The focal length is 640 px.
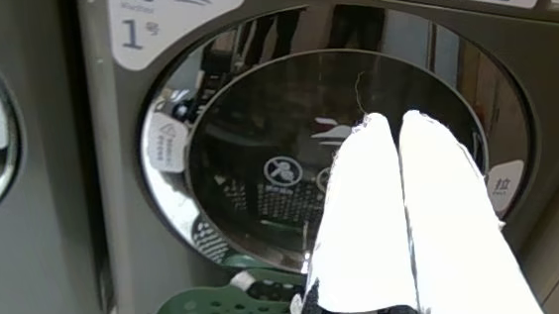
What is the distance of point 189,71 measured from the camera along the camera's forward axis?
31.34 inches

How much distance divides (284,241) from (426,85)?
0.344 metres

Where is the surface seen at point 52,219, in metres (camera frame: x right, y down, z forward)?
(-0.349, 0.097, 1.046)

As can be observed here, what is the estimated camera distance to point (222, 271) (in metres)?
1.047

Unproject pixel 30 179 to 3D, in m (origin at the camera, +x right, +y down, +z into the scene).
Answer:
(-0.359, 0.033, 0.983)

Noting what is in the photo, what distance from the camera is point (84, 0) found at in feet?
2.504

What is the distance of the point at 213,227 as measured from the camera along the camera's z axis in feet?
3.233

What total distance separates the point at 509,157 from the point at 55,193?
0.667 meters

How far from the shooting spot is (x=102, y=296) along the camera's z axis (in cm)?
126.3

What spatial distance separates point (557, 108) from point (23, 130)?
0.710m

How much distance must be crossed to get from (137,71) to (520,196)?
56.3 cm

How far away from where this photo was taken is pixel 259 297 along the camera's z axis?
1.065 metres

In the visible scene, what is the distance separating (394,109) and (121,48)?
333 millimetres

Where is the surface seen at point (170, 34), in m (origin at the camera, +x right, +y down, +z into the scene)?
(-0.121, -0.140, 0.758)

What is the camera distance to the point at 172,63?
2.592 ft

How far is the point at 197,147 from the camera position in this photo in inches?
34.72

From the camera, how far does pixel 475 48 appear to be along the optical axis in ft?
2.434
